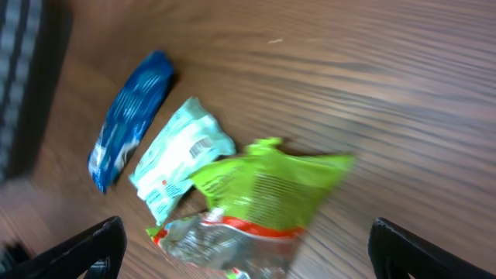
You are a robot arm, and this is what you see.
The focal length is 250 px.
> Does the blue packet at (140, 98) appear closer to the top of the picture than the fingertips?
yes
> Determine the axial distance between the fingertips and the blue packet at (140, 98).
0.205 metres
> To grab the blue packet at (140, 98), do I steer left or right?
left
